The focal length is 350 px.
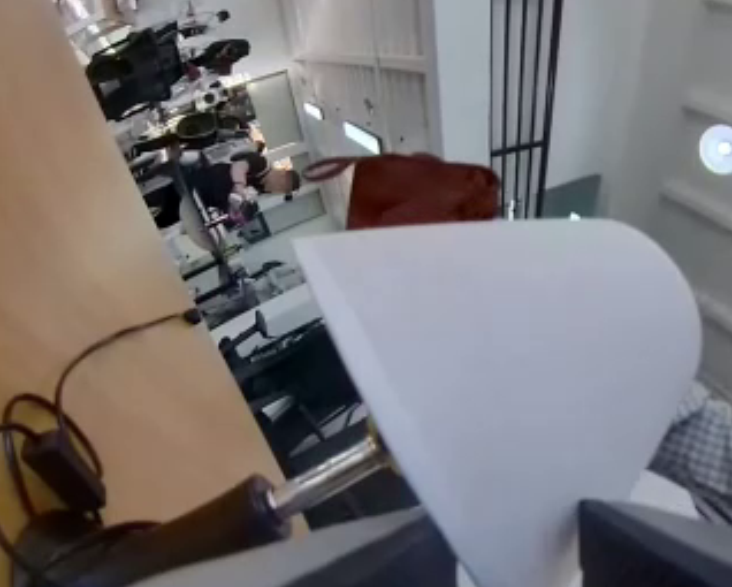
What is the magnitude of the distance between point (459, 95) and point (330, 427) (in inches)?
100.19

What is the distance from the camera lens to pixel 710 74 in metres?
2.502

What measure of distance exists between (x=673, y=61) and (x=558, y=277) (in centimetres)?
518.9

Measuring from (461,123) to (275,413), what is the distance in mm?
2295

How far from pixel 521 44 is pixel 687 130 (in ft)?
9.563

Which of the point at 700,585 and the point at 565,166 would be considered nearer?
the point at 700,585

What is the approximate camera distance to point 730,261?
291.2 cm

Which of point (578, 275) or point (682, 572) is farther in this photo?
point (578, 275)

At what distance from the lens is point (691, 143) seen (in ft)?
10.082

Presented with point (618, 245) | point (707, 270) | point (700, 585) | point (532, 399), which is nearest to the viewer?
point (700, 585)

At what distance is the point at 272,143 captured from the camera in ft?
19.589

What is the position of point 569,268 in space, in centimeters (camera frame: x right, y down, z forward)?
(7.4, -1.1, 11.3)

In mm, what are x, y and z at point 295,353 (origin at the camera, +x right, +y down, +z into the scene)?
(-328, 268, 1663)

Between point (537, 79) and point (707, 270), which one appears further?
point (707, 270)

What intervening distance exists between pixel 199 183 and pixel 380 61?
184.8cm

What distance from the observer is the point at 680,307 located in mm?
108

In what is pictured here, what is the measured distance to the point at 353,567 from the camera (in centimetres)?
6.9

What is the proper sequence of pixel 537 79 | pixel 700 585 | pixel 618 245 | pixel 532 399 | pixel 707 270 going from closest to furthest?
pixel 700 585 → pixel 532 399 → pixel 618 245 → pixel 537 79 → pixel 707 270

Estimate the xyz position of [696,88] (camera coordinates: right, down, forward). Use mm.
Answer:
(3747, -2841, 2743)

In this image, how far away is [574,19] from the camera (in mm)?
2327

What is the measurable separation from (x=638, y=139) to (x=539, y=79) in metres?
2.080

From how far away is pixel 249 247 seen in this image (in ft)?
21.634

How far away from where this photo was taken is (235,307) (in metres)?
3.557
